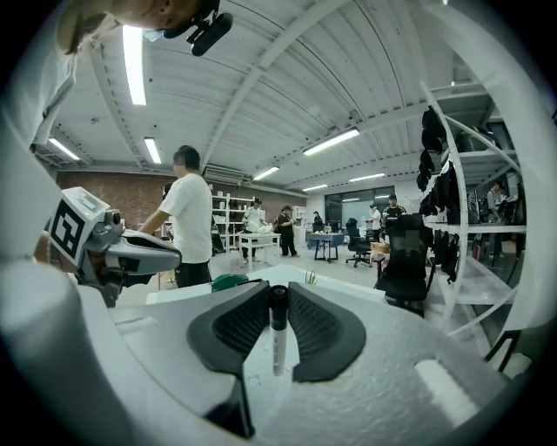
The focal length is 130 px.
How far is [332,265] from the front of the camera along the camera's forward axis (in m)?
2.937

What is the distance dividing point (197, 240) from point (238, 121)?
2310 mm

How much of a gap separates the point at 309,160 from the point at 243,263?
332.1 centimetres

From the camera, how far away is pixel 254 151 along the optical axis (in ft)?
10.176

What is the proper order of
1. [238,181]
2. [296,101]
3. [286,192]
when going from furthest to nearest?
[286,192] → [238,181] → [296,101]

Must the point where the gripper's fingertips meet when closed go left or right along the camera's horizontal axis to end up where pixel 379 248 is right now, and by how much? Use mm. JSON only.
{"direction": "right", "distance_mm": 1362}

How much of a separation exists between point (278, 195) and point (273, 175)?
971mm

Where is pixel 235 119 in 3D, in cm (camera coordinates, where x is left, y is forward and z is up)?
(77.7, 197.4, 178.7)

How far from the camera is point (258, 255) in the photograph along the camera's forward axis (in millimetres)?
3859

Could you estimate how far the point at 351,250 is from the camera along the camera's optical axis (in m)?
2.895

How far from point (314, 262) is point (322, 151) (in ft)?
9.307

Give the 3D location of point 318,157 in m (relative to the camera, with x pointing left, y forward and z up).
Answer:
(-1.111, 3.362, 1.715)

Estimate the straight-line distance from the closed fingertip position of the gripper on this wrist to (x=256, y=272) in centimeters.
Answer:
70.1

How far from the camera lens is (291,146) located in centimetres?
291.9

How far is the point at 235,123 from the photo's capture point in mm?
2068

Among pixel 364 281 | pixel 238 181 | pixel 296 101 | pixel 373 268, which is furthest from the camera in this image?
pixel 238 181

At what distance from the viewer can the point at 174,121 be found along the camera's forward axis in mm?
1694

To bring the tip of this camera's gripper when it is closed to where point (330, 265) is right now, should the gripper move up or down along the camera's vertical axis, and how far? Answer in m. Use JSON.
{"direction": "down", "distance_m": 1.058}

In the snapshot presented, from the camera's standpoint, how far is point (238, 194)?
4.603 metres

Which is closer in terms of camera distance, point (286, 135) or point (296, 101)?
point (296, 101)

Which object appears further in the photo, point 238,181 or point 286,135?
point 238,181

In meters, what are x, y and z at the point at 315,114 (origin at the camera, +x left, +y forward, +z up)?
(-0.525, 1.556, 1.497)

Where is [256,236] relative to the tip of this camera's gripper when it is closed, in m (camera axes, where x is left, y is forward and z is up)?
(0.417, 2.350, -0.272)

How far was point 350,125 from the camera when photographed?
1.986 m

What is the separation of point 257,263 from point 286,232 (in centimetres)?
119.7

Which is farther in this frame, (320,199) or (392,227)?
(320,199)

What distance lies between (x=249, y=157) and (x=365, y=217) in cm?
447.8
